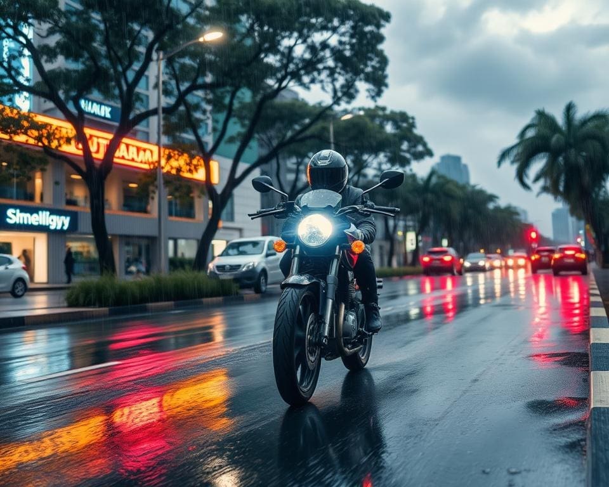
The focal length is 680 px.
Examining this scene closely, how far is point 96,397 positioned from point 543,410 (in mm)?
3171

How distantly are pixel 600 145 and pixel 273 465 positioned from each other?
35224mm

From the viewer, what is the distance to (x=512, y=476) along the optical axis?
121 inches

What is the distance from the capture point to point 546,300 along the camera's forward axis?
48.9 feet

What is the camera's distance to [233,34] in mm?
22359

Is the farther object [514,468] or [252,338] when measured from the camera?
[252,338]

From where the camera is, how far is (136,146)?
124ft

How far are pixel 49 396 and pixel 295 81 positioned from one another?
21.2 metres

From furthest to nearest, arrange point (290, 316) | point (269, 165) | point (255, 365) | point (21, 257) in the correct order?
point (269, 165) → point (21, 257) → point (255, 365) → point (290, 316)

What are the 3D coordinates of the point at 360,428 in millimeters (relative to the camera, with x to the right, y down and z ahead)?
(330, 1092, 4020)

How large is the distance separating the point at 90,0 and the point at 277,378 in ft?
54.6

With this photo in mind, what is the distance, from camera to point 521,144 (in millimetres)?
36312

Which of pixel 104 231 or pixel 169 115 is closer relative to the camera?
pixel 104 231

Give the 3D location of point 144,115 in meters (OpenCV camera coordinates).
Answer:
(-4.90, -3.93, 20.88)

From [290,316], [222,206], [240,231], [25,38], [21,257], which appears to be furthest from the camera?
[240,231]

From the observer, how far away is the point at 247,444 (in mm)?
3701

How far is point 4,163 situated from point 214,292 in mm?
7824

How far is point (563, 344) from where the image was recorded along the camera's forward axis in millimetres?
7613

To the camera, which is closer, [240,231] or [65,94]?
[65,94]

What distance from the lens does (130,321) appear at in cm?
1305

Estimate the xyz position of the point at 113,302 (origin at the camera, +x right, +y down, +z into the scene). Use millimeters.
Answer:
(-4455, 1371, 15961)

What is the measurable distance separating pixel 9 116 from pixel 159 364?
15.0 meters

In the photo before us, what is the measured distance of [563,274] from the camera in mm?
33719
